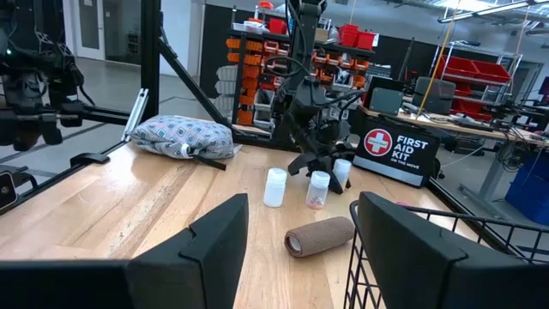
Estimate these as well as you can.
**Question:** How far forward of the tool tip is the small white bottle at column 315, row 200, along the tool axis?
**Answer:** 34 cm

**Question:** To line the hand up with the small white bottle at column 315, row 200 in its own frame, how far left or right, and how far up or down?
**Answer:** right by 6 cm / down by 19 cm

